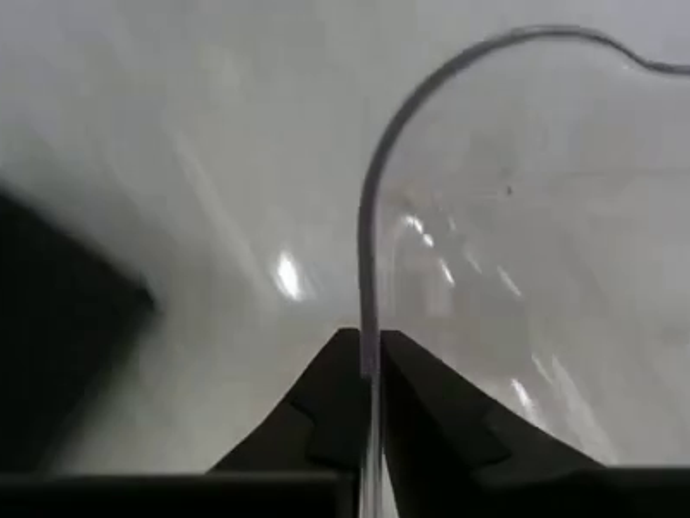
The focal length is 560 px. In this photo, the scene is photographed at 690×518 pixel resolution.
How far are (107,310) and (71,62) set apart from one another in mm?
96

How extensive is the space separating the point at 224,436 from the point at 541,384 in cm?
11.3

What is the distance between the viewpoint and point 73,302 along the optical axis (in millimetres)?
205

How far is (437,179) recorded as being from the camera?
0.197 metres

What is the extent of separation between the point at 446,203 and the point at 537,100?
4.7 centimetres

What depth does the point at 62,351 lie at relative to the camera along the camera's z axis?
20.3 centimetres

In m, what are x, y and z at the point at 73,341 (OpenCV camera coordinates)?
(-0.101, 0.031, 0.203)

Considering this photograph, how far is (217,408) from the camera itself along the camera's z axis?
0.665 feet

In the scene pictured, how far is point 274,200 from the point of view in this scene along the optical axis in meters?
0.203

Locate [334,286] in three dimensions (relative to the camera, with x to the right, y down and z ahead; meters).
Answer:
(-0.004, 0.010, 0.200)

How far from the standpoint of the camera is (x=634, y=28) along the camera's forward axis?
7.58 inches

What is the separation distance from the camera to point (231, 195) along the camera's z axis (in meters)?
0.204

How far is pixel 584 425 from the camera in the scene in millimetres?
189

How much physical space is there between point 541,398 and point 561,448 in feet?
0.445

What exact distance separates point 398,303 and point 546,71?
0.311 feet

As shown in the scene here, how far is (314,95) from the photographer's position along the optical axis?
202mm

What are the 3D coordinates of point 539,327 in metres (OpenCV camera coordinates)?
(0.066, 0.023, 0.192)

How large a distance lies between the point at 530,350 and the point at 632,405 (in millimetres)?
38
